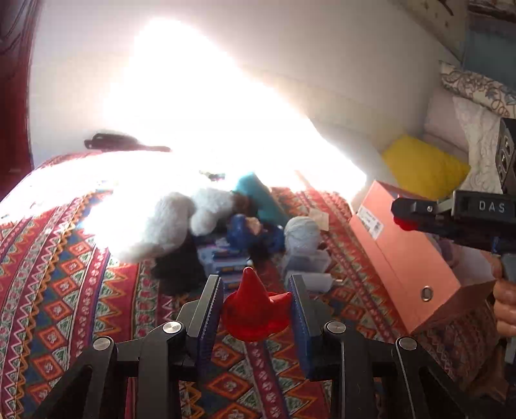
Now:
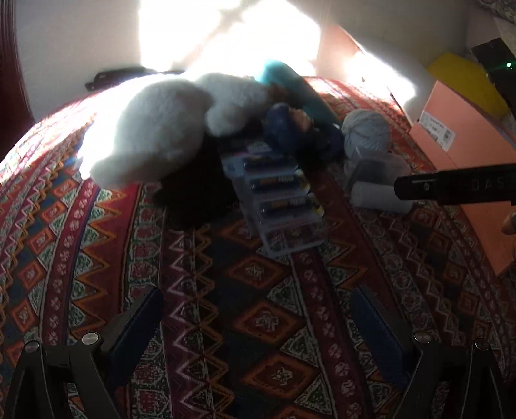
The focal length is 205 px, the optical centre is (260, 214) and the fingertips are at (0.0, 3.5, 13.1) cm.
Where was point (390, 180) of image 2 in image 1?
[315, 269]
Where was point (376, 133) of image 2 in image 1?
[307, 237]
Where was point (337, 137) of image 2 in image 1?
[280, 236]
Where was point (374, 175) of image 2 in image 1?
[302, 266]
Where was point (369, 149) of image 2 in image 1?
[300, 248]
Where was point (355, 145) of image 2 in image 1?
[291, 244]
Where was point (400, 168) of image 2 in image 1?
[323, 260]
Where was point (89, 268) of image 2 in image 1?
[106, 312]
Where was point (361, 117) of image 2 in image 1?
[297, 224]
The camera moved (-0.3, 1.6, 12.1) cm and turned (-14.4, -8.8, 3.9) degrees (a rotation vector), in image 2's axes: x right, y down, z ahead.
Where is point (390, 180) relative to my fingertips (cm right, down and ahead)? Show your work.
Same point in image 1: (315, 269)
Lens distortion: too large to triangulate
Estimated depth ~ 18.3 cm
Right of the camera ~ 13.7 cm
Down from the camera ~ -3.6 cm
From the fingertips = (right, down, depth) - fingertips = (13.7, -3.6, 18.3) - (0.0, 3.5, 13.1) = (13.7, -7.1, 5.2) cm
Between the fingers? no
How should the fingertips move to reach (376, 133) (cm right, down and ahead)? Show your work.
Same point in image 1: (307, 237)
Lens distortion: too large to triangulate
Estimated depth ~ 17.9 cm
Right of the camera ~ 12.2 cm
Down from the camera ~ -8.5 cm
From the fingertips = (right, down, depth) - fingertips = (12.2, -8.5, 17.9) - (0.0, 3.5, 13.1) = (12.2, -12.0, 4.8) cm
Between the fingers? no
